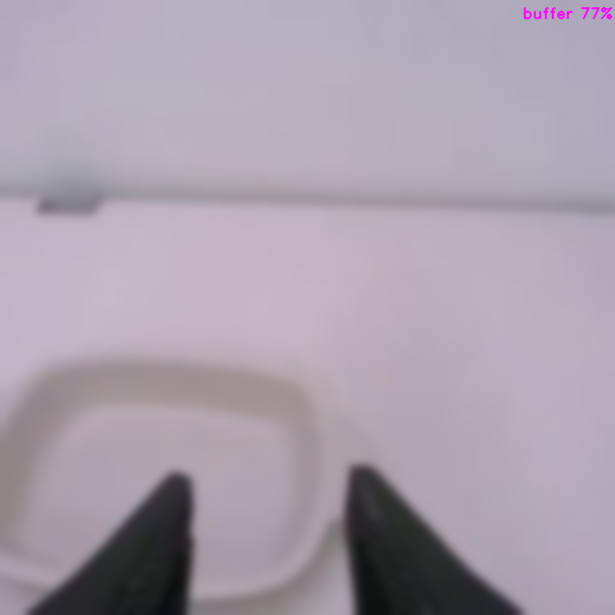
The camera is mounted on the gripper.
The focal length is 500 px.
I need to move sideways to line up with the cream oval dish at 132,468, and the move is 85 mm left.
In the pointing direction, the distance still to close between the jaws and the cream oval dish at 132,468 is 164 mm.
